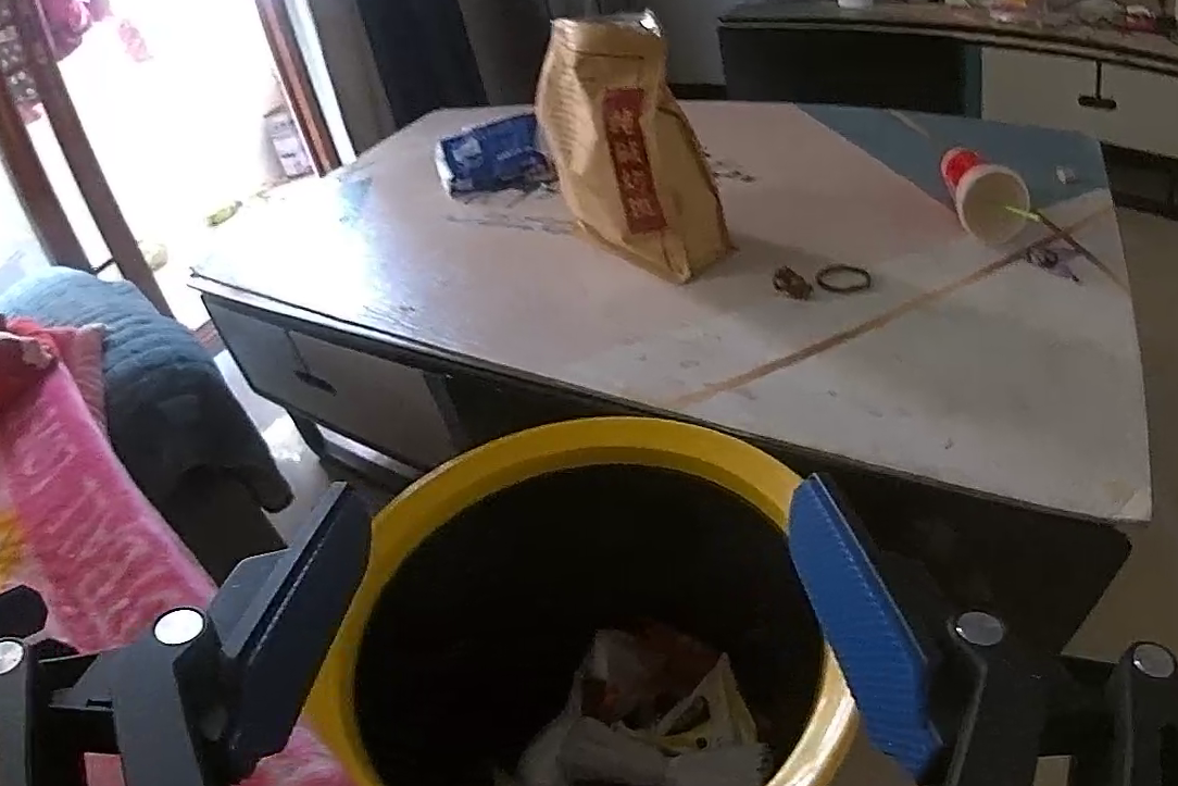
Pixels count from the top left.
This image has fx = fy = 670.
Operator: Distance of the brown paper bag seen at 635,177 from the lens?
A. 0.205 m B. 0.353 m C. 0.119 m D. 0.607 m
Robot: D
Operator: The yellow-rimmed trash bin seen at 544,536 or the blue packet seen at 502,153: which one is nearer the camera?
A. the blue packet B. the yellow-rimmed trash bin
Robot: B
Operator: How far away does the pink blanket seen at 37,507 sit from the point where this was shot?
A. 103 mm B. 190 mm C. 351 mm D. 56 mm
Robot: C
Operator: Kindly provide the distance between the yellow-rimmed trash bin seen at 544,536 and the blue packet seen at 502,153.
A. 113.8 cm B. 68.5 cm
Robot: B
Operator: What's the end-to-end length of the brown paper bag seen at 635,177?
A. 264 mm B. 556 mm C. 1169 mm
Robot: A
